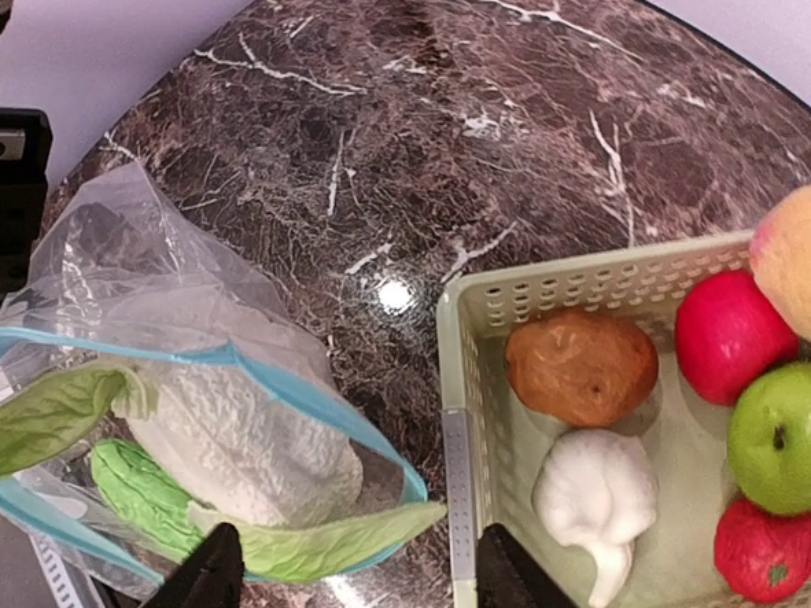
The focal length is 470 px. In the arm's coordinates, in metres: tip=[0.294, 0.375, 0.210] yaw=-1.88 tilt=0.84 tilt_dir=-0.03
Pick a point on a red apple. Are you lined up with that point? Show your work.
Red apple: pixel (730, 332)
Where the gripper would land if lowered vertically: (456, 499)
Offset right in the picture ≈ 0.156 m
Offset up in the picture ≈ 0.069 m
Picture right, in the arm's axes = (cos(yaw), sin(yaw)) = (cos(-1.88), sin(-1.88)) = (-0.304, -0.953)
Picture up, in the arm's axes = (-sin(yaw), cos(yaw)) = (0.953, -0.304)
Move = offset right × picture right + offset up × picture up = 0.156 × (-0.304, -0.953) + 0.069 × (0.953, -0.304) = (0.018, -0.170) m
Target = tip + move = (0.294, 0.375) + (0.018, -0.170) = (0.312, 0.205) m
Distance to move = √(0.018² + (-0.170)²) = 0.171 m
Lined up (within 0.02 m)? 0.171 ≥ 0.02, so no
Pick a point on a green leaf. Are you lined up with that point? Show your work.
Green leaf: pixel (37, 424)
Where the gripper would land if lowered vertically: (456, 499)
Offset right in the picture ≈ -0.073 m
Offset up in the picture ≈ 0.023 m
Picture right, in the arm's axes = (cos(yaw), sin(yaw)) = (cos(-1.88), sin(-1.88)) = (-0.304, -0.953)
Picture up, in the arm's axes = (-sin(yaw), cos(yaw)) = (0.953, -0.304)
Move = offset right × picture right + offset up × picture up = -0.073 × (-0.304, -0.953) + 0.023 × (0.953, -0.304) = (0.044, 0.063) m
Target = tip + move = (0.294, 0.375) + (0.044, 0.063) = (0.338, 0.438) m
Distance to move = √(0.044² + 0.063²) = 0.077 m
Lined up (within 0.02 m)? 0.077 ≥ 0.02, so no
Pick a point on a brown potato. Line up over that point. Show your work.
Brown potato: pixel (583, 367)
Where the gripper would land if lowered vertically: (456, 499)
Offset right in the picture ≈ 0.076 m
Offset up in the picture ≈ 0.065 m
Picture right, in the arm's axes = (cos(yaw), sin(yaw)) = (cos(-1.88), sin(-1.88)) = (-0.304, -0.953)
Picture up, in the arm's axes = (-sin(yaw), cos(yaw)) = (0.953, -0.304)
Move = offset right × picture right + offset up × picture up = 0.076 × (-0.304, -0.953) + 0.065 × (0.953, -0.304) = (0.039, -0.092) m
Target = tip + move = (0.294, 0.375) + (0.039, -0.092) = (0.333, 0.283) m
Distance to move = √(0.039² + (-0.092)²) = 0.100 m
Lined up before the move (within 0.02 m)? 0.100 ≥ 0.02, so no
